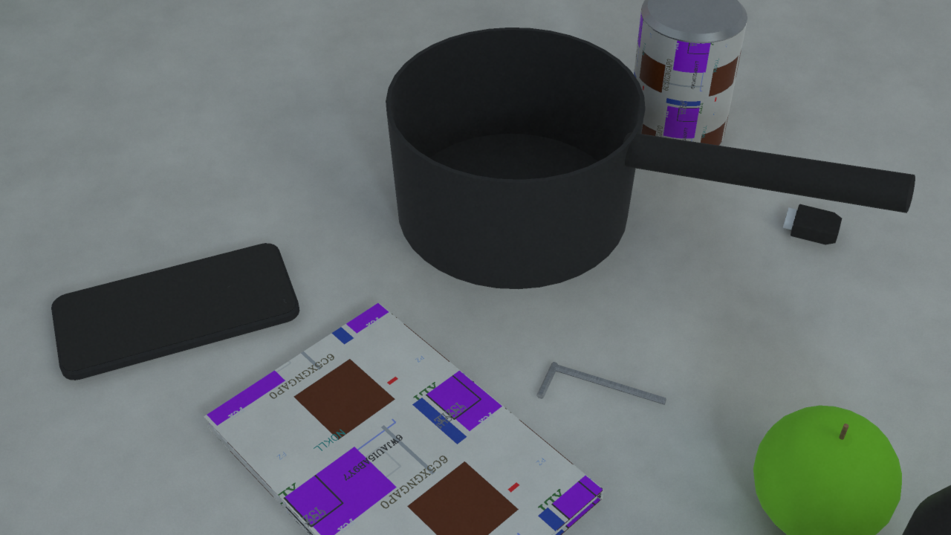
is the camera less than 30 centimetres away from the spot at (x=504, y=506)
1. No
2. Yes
1
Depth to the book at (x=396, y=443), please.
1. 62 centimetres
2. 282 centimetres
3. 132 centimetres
1
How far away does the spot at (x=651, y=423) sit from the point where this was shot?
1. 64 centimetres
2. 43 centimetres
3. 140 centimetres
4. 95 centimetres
1
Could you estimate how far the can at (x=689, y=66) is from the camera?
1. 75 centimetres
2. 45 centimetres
1
